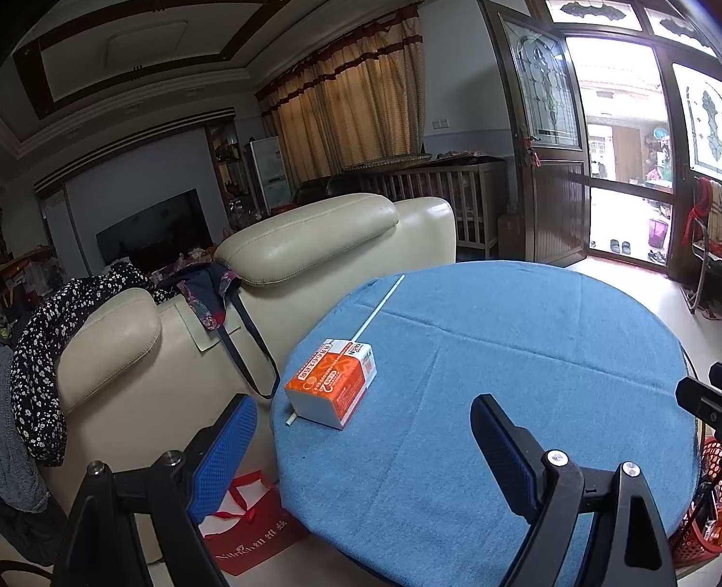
The bench at (530, 352) sits 47.0cm from the camera.
The camera sees pixel (278, 299) at a depth of 66.9cm.
Checking pixel (534, 433) against pixel (253, 519), the farther from the camera turns out to be pixel (253, 519).
Measured from the camera, the closer of pixel (476, 521) and the orange carton at (331, 388) is pixel (476, 521).
Pixel (576, 304) appears at a camera distance of 56.7cm.
From the camera's viewpoint, the closer of pixel (282, 514) and pixel (214, 103) is pixel (282, 514).
Taking depth into account, the bench at (530, 352) and the orange carton at (331, 388) are 36.2cm apart.
distance from pixel (214, 103) to pixel (278, 299) is roughly 475.1cm
